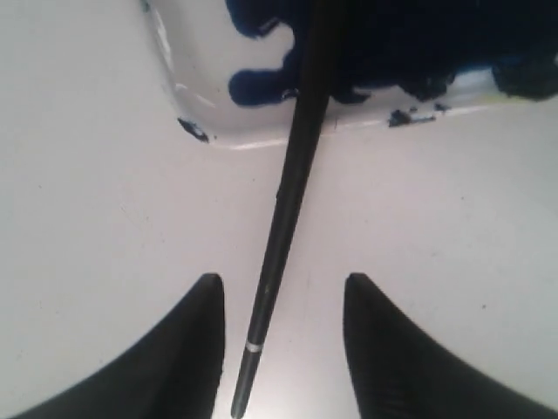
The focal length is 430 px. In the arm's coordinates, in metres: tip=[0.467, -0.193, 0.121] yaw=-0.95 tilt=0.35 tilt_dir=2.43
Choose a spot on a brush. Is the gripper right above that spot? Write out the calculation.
Brush: at (283, 227)
Spot straight below the gripper: (346, 180)
Gap right in the picture ≈ -0.028 m
Gap up in the picture ≈ -0.027 m
Picture right, in the arm's axes = (cos(yaw), sin(yaw)) = (cos(-0.95), sin(-0.95)) = (0.582, -0.813)
Picture up, in the arm's axes = (-sin(yaw), cos(yaw)) = (0.813, 0.582)
Move = gap right · picture right + gap up · picture up = -0.028 · (0.582, -0.813) + (-0.027) · (0.813, 0.582) = (-0.038, 0.007) m
New position = tip + move = (0.467, -0.193) + (-0.038, 0.007) = (0.429, -0.186) m
Length of the move = √((-0.038)² + 0.007²) = 0.039 m
Lined up (within 0.02 m)? 0.039 ≥ 0.02, so no
